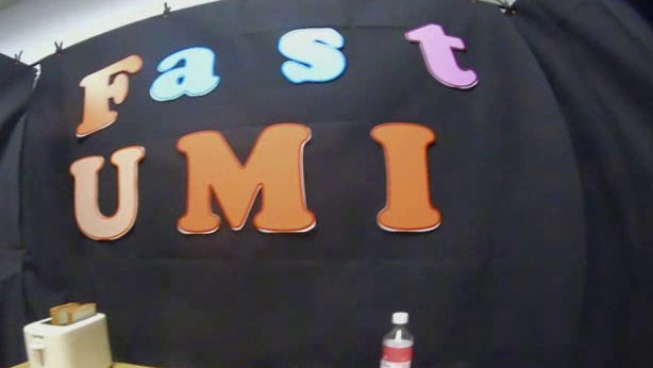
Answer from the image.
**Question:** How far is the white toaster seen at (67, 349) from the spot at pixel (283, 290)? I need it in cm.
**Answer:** Around 51.6cm.

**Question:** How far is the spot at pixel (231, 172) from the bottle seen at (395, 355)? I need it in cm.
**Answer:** Around 61.9cm.

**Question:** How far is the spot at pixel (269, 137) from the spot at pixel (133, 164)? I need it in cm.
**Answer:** Around 38.9cm.

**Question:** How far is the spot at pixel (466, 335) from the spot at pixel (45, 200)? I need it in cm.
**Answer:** Around 132.8cm.

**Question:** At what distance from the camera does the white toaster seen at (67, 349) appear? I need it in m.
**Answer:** Estimated at 0.437m.

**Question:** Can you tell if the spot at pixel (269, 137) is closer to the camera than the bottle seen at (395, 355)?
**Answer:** No

